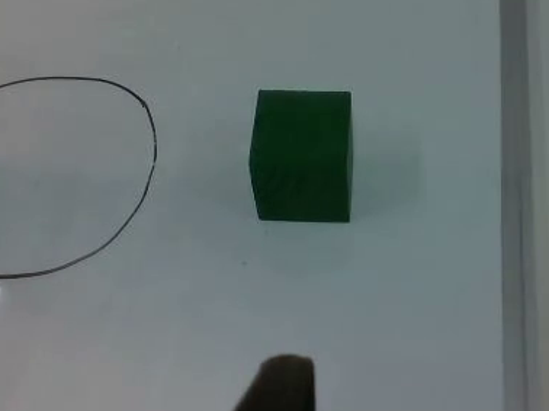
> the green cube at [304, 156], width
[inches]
Approximately 2.0 inches.
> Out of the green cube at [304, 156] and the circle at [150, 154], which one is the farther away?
The circle.
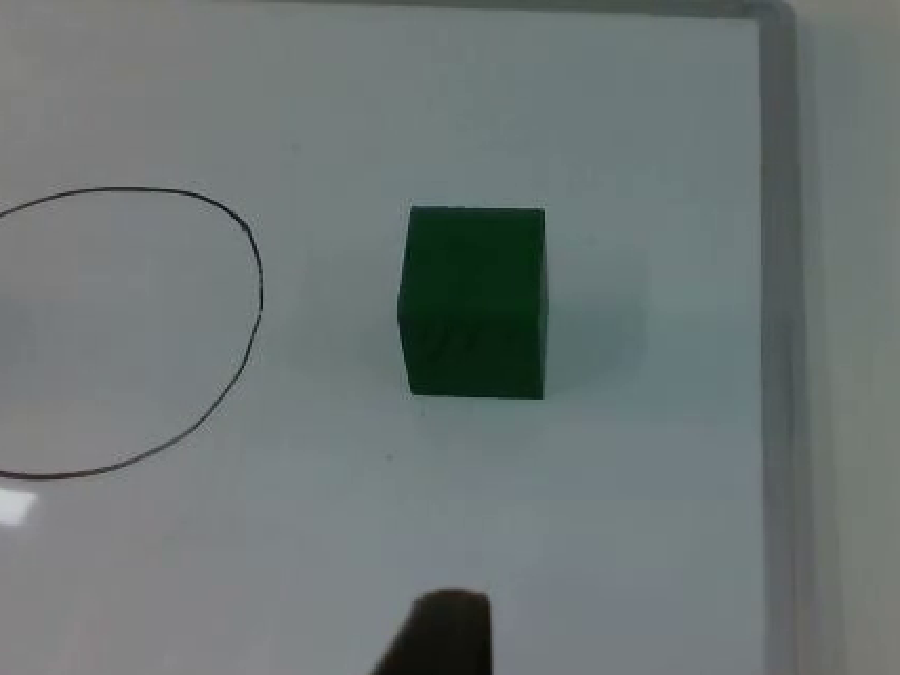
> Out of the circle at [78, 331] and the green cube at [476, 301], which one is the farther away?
The circle.
